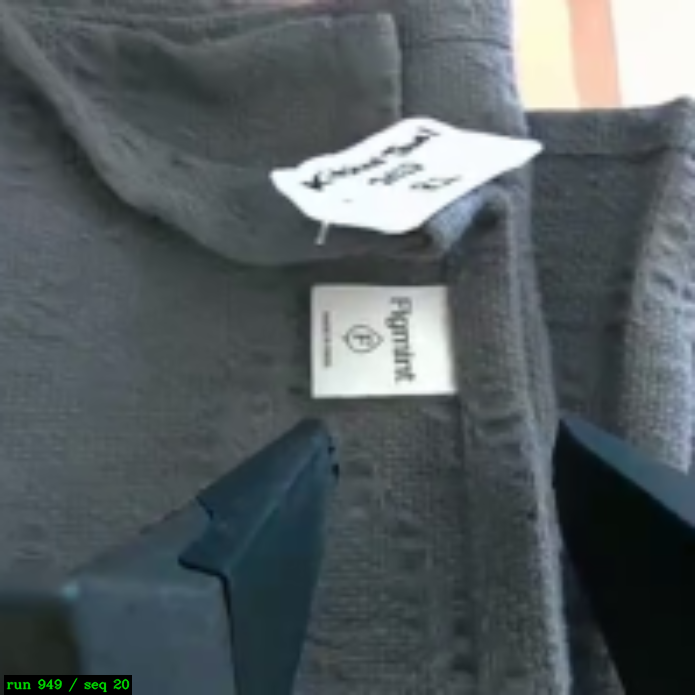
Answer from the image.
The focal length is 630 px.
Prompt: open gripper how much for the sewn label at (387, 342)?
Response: About 3.4 centimetres, judging by the image.

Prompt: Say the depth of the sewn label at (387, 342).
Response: The sewn label at (387, 342) sits about 15.3 centimetres away.

